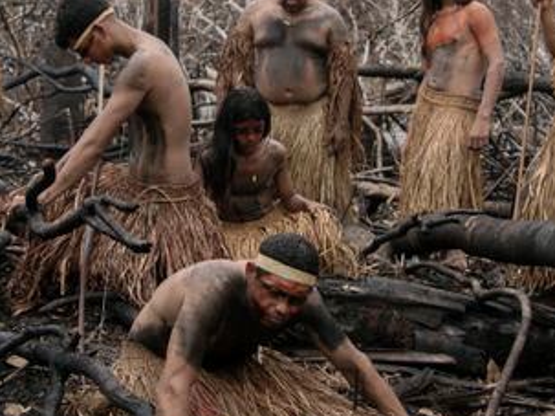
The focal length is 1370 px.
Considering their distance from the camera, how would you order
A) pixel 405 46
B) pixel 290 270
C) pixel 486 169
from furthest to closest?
pixel 405 46
pixel 486 169
pixel 290 270

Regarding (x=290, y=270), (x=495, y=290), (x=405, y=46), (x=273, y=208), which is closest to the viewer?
(x=290, y=270)

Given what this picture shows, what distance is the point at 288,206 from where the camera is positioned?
6.58m

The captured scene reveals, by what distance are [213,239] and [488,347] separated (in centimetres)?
125

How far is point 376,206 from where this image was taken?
28.4 feet

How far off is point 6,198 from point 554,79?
2516mm

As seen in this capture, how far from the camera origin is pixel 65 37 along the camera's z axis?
5455mm

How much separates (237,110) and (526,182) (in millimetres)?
1667

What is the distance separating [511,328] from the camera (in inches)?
227

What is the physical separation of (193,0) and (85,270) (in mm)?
7376

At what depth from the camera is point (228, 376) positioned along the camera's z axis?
4.91 meters

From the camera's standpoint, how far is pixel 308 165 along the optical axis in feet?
23.9

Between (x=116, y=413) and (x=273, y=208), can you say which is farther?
(x=273, y=208)

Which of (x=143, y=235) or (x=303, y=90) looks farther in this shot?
(x=303, y=90)

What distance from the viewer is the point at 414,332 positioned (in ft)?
19.1

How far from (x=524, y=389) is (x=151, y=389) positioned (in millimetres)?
1720

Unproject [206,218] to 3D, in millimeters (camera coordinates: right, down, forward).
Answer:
(-310, 48, 5953)

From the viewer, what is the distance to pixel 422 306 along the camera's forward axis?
5.85 m

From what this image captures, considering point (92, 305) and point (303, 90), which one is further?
point (303, 90)

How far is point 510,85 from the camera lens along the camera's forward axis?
823cm

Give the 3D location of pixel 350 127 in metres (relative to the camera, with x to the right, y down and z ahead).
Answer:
(0.39, -0.43, 7.36)

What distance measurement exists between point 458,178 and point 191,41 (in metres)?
4.86

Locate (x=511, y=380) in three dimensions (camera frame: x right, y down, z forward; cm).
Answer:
(97, 71, 574)
